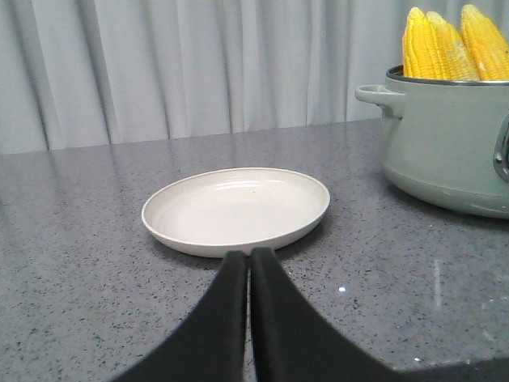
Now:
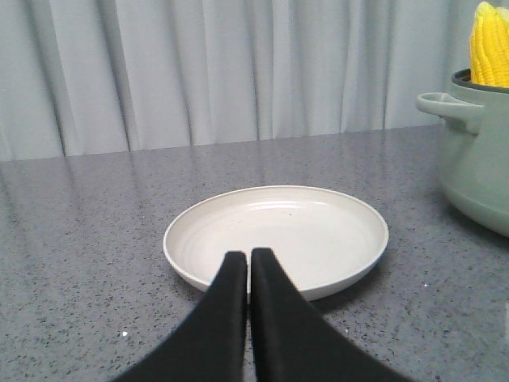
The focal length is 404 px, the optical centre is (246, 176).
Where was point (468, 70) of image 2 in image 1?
[402, 66]
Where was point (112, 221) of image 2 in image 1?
[95, 202]
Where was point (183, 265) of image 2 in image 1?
[159, 231]
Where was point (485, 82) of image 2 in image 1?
[413, 75]
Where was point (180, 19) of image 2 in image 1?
[156, 21]
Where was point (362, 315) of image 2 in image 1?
[304, 262]
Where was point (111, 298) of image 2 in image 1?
[97, 259]
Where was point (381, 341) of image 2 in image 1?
[316, 279]
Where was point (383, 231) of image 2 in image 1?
[326, 199]
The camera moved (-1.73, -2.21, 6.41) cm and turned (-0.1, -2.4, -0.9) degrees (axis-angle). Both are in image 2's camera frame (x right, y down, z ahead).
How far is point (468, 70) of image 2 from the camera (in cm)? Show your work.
Same point in image 1: (402, 66)
Lens distortion: small
With the camera's turn undone = (402, 66) rotated by (0.1, 2.4, 0.9) degrees = (424, 66)
Disparity in x = 424 - 468 = -44 px
Pixels from centre = 424 - 246 = 178 px
Depth = (focal length * move right - pixels from centre * move ahead) / disparity = (404 * (-1.73) - 178 * 6.41) / (-44) = (-698.92 - 1140.98) / (-44) = -1839.9 / (-44) = 41.8 cm
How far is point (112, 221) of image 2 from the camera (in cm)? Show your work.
Same point in image 1: (95, 202)
Lens distortion: small
With the camera's turn undone = (95, 202) rotated by (0.1, 2.4, 0.9) degrees = (114, 199)
Disparity in y = 199 - 221 = -22 px
Pixels from centre = 199 - 176 = 23 px
Depth = (focal length * move down - pixels from centre * move ahead) / disparity = (404 * (-2.21) - 23 * 6.41) / (-22) = (-892.84 - 147.43) / (-22) = -1040.27 / (-22) = 47.3 cm
